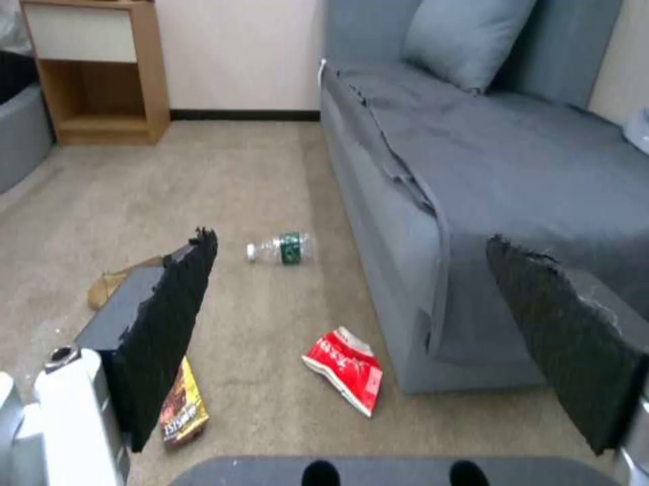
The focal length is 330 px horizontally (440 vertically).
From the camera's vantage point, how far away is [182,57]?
1683 millimetres

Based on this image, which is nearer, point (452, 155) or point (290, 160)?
point (452, 155)

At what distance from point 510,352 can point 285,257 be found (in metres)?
0.575

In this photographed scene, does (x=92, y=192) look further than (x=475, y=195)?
Yes

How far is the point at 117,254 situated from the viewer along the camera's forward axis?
92.3 centimetres

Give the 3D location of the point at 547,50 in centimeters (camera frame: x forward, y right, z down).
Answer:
(105.8, 72.0, -47.4)

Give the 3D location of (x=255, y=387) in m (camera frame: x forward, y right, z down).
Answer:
(0.653, -0.141, 0.214)

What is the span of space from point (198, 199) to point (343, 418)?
2.720 feet

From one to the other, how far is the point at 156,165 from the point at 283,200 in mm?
590

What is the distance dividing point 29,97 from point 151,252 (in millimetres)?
870

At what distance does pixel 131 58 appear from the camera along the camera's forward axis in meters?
1.361

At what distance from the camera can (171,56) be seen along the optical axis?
65.87 inches

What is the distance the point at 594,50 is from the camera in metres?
1.009

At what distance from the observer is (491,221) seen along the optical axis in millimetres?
493

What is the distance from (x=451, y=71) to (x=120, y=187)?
4.115 ft

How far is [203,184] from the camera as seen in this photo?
1266 millimetres

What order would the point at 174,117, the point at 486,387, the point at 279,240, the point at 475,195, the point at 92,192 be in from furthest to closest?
the point at 174,117
the point at 92,192
the point at 279,240
the point at 486,387
the point at 475,195

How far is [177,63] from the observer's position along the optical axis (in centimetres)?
168.9

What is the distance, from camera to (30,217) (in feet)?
3.353

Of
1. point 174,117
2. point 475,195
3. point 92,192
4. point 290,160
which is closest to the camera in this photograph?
point 475,195

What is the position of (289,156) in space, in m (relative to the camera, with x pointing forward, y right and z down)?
(1.513, -0.167, -0.304)

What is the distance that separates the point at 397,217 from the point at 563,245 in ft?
0.818

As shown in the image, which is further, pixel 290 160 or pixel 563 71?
pixel 290 160
